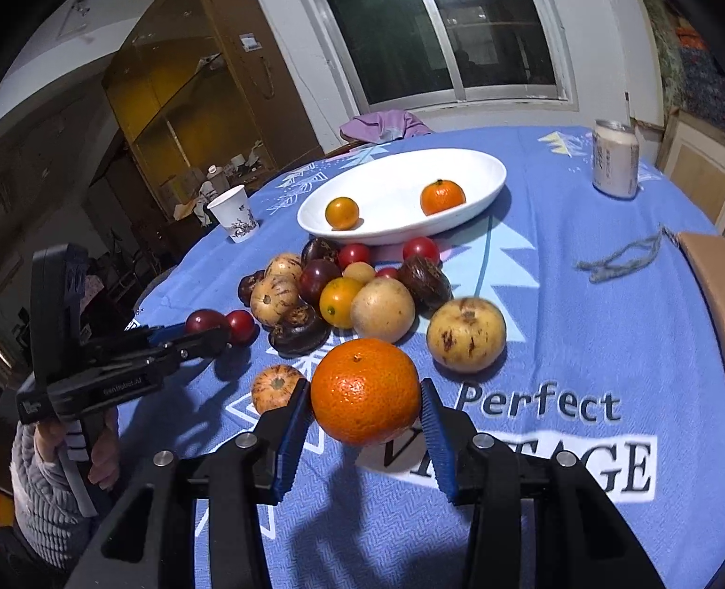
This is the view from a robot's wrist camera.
the surface at x=468, y=124/the surface at x=567, y=437 closer to camera:
The surface at x=567, y=437
estimated depth of the surface at x=366, y=126:
1109mm
the surface at x=366, y=126 to the surface at x=481, y=270 straight line:
1143mm
